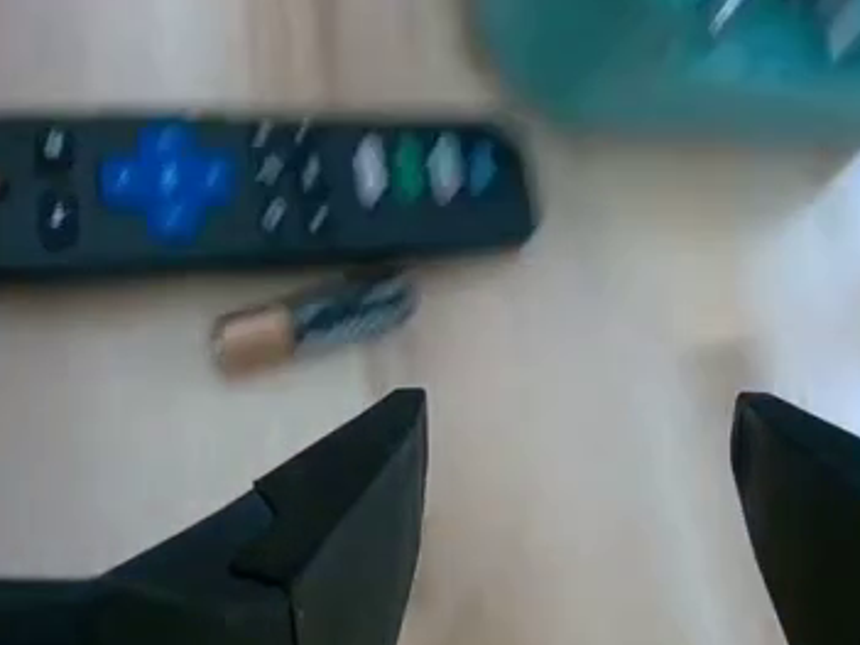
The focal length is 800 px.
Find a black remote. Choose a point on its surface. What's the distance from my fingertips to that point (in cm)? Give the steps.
Where the fingertips would meet: pixel (580, 422), depth: about 11.0 cm
Black remote: pixel (238, 194), depth: about 19.2 cm
Ahead = object depth - fingertip depth = 19.2 - 11.0 = 8.2 cm
Right of the fingertips: about -7.5 cm
Down from the fingertips: about -4.0 cm
Distance = sqrt(ahead^2 + right^2 + down^2) = sqrt(8.2^2 + (-7.5)^2 + (-4.0)^2) = 11.8 cm
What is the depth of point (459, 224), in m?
0.215
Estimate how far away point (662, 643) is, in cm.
21.3
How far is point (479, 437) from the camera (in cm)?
21.4
